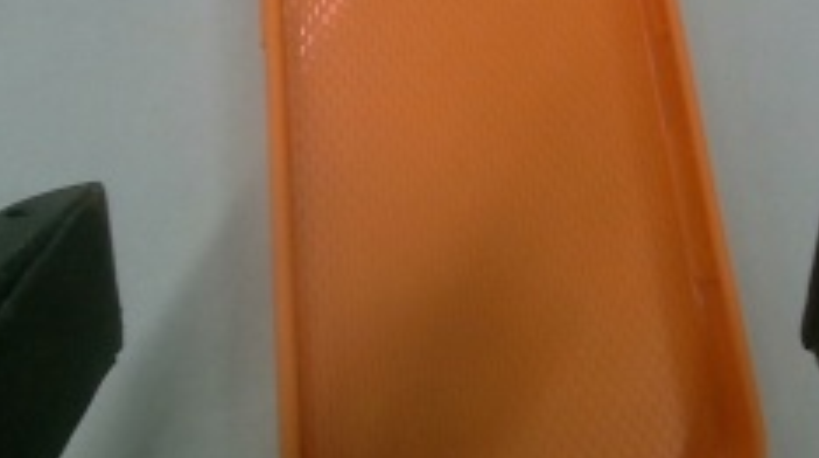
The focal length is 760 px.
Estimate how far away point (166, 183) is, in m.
0.128
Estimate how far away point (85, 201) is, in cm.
8.2
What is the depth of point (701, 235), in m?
0.134
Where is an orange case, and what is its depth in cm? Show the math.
Position in the image: (516, 389)
Edges: (272, 161), (702, 142)
Size in pixels = √((702 − 272)² + (161 − 142)²) = 430 px
Physical size ≈ 7.7 cm
Distance from the camera = focal length × physical size ÷ size in pixels = 760 × 7.7 ÷ 430 = 13.6 cm
